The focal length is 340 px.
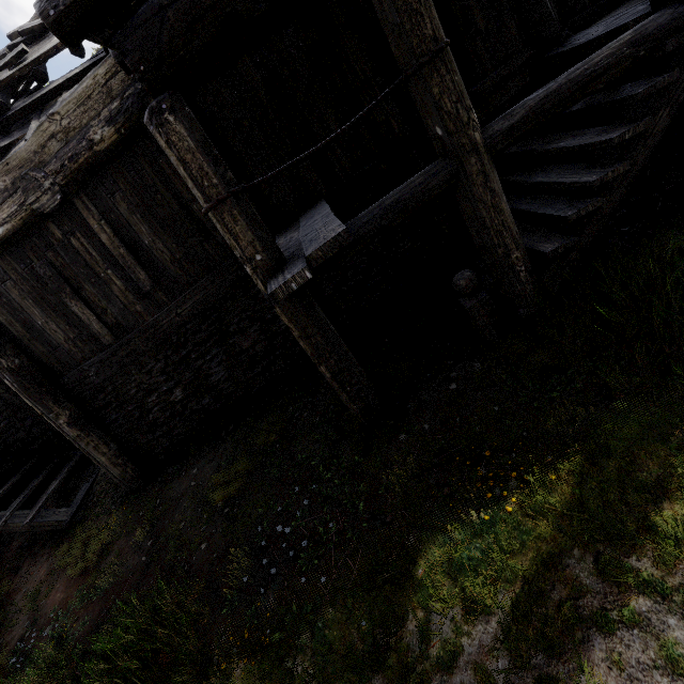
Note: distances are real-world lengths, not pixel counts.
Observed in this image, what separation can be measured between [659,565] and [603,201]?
10.7ft

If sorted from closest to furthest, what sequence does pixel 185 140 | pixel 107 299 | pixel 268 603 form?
pixel 185 140 < pixel 268 603 < pixel 107 299

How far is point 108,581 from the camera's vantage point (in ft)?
17.3

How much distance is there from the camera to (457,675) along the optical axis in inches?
83.3

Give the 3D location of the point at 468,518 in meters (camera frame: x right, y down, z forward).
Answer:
(1.07, 1.50, 2.90)

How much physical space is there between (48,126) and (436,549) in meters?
7.02

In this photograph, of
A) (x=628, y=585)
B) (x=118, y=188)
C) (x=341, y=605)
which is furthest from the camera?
(x=118, y=188)

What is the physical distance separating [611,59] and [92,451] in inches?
363

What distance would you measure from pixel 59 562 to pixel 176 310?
541 cm

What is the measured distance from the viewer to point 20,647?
5250 millimetres

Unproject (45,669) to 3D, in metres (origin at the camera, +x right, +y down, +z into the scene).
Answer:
(-3.77, 4.17, 4.35)

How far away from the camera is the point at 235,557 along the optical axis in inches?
167

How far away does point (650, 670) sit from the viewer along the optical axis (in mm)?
1703

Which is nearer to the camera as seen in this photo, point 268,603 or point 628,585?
point 628,585

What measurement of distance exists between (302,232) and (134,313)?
3.65m

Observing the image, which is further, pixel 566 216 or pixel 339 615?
pixel 566 216

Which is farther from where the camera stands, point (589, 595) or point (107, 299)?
point (107, 299)

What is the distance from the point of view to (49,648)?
180 inches

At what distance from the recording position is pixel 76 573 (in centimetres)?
592

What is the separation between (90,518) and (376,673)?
7.66 m

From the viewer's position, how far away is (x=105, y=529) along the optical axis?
636 cm

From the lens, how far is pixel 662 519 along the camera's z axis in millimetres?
2123

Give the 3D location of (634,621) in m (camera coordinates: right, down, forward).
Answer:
(1.58, 1.51, 1.85)
